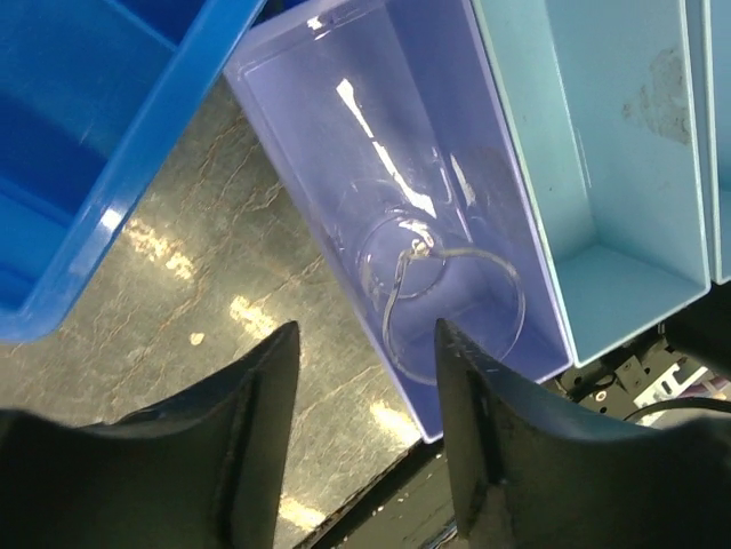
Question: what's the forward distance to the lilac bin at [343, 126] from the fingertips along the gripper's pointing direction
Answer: 9.7 cm

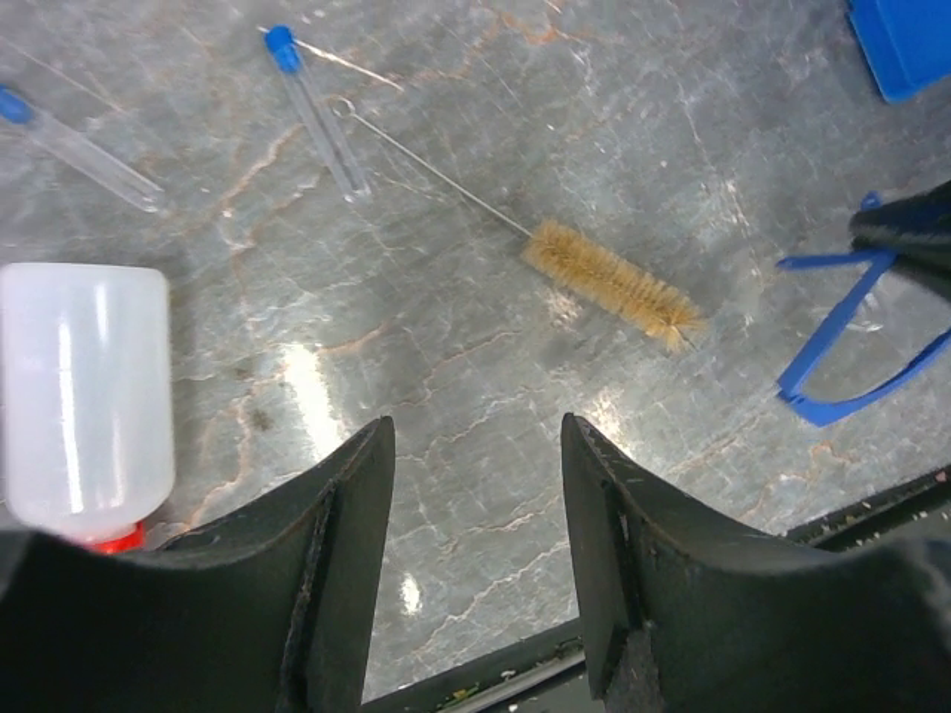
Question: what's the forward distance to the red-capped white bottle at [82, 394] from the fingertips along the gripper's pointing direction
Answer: 5.3 cm

